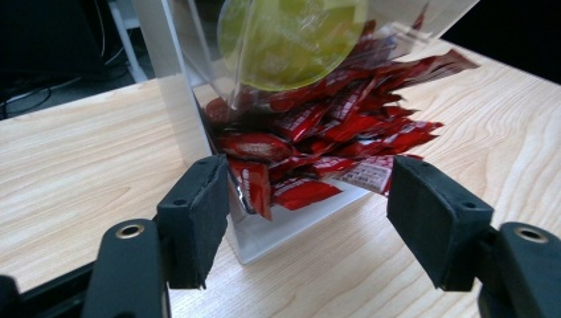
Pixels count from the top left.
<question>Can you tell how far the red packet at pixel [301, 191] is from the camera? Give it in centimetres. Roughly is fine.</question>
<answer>Approximately 13 centimetres.</answer>
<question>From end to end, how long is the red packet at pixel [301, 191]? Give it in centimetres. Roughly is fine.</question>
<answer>Best guess, 3 centimetres.</answer>
